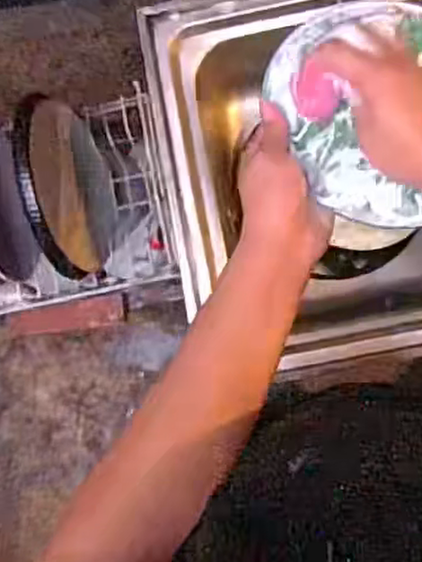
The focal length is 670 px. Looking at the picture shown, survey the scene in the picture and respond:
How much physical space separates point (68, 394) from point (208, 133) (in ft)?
2.743

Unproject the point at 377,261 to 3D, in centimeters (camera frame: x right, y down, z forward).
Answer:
(23.0, -2.7, 90.8)

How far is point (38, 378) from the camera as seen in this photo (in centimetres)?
156.4

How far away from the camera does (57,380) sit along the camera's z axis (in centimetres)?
155.8

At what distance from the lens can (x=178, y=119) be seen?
0.802 m

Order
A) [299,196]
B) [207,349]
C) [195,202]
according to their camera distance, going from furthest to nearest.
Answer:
[195,202] → [299,196] → [207,349]

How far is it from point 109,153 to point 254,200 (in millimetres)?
495

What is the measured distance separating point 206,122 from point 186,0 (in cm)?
18.5

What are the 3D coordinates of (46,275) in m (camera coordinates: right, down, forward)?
(-0.217, -0.010, 0.911)

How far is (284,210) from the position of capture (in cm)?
49.0

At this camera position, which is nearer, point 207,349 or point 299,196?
point 207,349

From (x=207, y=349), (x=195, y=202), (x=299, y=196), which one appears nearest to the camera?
(x=207, y=349)

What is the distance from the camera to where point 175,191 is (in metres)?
0.790

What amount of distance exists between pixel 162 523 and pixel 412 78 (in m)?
0.337

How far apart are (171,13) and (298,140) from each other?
356 millimetres

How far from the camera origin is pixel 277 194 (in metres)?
0.492

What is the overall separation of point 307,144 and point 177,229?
298 millimetres

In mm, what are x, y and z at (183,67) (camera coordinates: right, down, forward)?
(-34, -264, 808)

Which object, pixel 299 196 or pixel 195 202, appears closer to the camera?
pixel 299 196

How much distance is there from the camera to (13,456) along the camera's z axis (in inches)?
62.89

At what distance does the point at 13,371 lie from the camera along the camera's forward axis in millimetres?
1634

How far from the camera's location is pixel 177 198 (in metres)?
0.790
